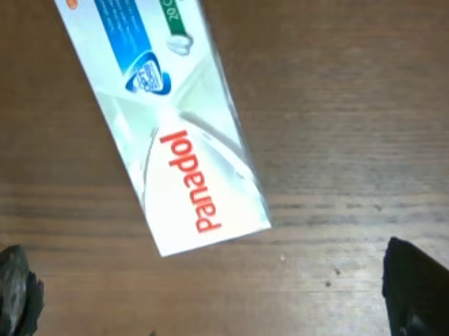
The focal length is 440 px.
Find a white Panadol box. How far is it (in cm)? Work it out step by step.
Location: (129, 7)
Edges: (107, 122), (225, 83)
Span in pixels = √((225 - 107)² + (122 - 83)²) = 124 px
True span ≈ 5.0 cm
Depth = focal length · true span / span in pixels = 440 · 5.0 / 124 = 17.7 cm
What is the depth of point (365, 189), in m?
0.210
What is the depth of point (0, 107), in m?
0.201
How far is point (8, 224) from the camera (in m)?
0.218
